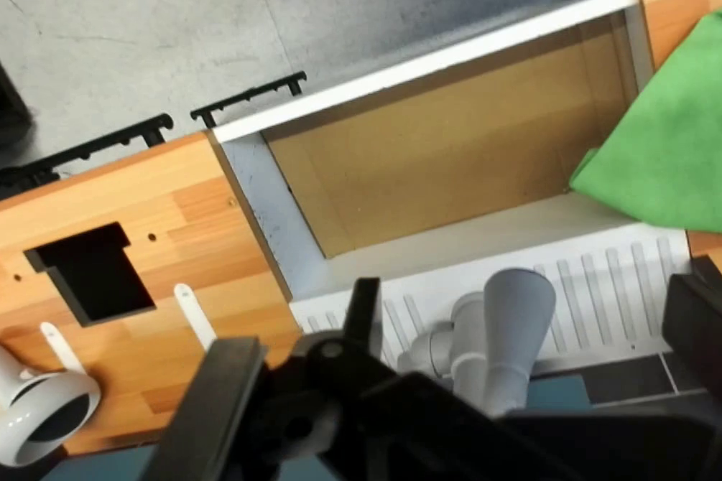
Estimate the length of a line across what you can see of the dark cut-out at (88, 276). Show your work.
True size ≈ 9.3 cm
Opposite edges: (75, 235), (103, 322)
Size in pixels = √((103 − 75)² + (322 − 235)²) = 91 px
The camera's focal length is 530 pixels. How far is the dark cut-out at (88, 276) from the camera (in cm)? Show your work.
Distance = focal length × true size ÷ size in pixels = 530 × 9.3 ÷ 91 = 54.2 cm
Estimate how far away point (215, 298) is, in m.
0.49
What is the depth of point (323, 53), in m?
0.96
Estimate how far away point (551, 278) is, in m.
0.42
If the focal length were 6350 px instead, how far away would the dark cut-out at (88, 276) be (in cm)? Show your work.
Distance = focal length × true size ÷ size in pixels = 6350 × 9.3 ÷ 91 = 649.0 cm
